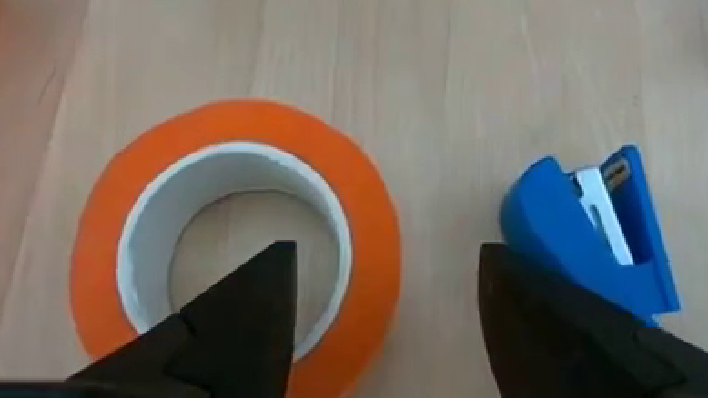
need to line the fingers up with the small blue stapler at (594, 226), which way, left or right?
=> right
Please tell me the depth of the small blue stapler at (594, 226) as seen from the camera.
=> 4.3 in
